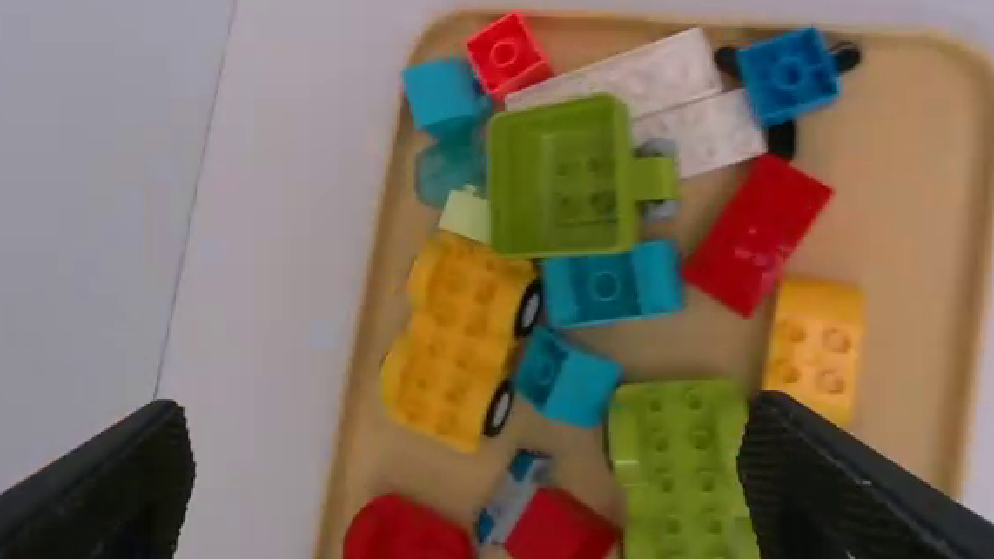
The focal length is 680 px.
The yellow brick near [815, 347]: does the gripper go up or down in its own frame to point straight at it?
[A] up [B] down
[B]
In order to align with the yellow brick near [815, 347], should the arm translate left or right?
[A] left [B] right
[B]
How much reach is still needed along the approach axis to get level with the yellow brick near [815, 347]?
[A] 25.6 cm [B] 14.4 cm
[B]
